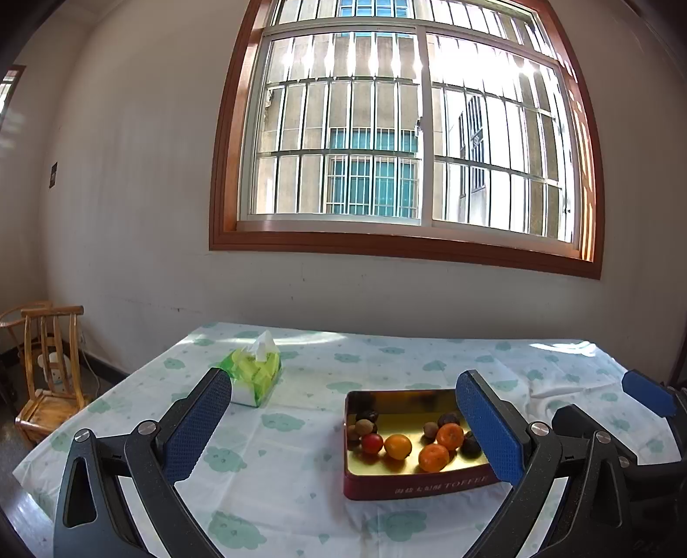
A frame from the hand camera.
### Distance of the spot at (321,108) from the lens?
approx. 38.5 in

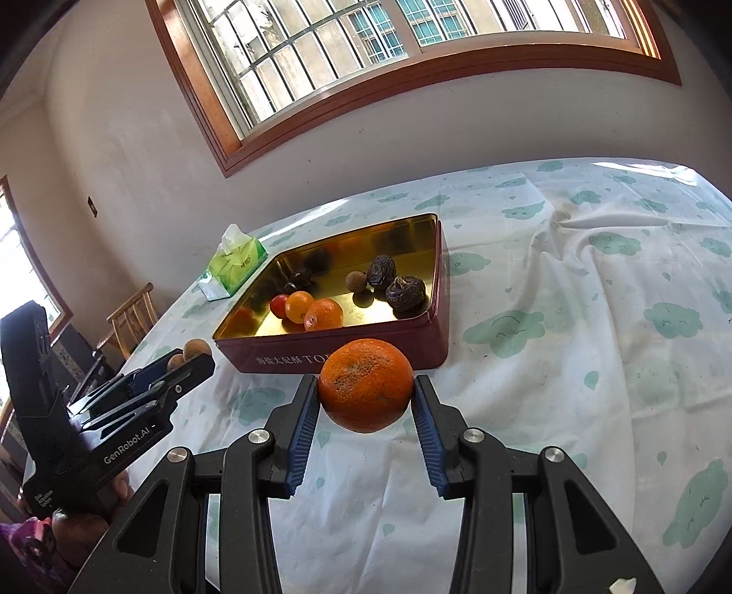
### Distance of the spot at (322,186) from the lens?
approx. 31.7 in

